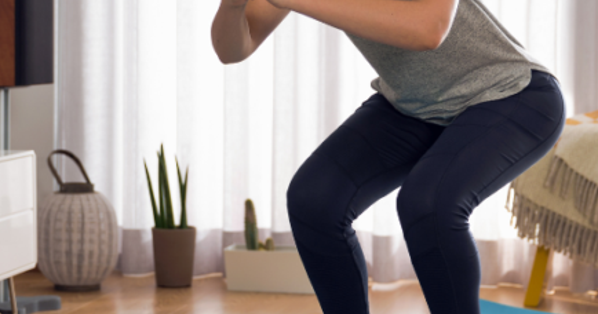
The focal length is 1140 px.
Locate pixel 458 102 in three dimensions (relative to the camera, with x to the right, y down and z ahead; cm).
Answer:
(29, -10, 208)

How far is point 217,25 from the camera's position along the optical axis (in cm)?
206

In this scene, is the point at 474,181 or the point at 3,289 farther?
the point at 3,289

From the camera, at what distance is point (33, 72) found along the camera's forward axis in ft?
10.6

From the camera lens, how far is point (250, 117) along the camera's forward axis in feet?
12.9

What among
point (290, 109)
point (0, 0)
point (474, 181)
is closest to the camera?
point (474, 181)

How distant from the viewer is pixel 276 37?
389 centimetres

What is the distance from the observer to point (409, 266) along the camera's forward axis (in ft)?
12.7

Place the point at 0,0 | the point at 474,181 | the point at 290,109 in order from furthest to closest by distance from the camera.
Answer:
1. the point at 290,109
2. the point at 0,0
3. the point at 474,181

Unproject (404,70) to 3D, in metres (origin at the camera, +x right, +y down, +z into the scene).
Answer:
(0.19, -0.16, 2.07)

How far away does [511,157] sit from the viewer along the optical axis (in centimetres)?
199

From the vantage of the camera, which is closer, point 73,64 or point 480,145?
point 480,145

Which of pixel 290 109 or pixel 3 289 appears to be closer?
pixel 3 289

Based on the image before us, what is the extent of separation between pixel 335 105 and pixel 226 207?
0.52 metres

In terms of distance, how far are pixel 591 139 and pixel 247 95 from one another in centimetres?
118

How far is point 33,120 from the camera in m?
4.09

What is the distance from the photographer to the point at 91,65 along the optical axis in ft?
13.0

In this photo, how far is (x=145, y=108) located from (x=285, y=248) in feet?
2.38

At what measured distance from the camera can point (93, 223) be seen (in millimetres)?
3577

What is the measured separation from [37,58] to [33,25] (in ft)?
0.33

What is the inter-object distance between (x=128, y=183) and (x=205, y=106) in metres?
0.38

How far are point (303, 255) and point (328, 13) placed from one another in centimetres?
48

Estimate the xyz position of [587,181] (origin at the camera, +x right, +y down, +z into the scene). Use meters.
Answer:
(0.84, 0.07, 3.34)
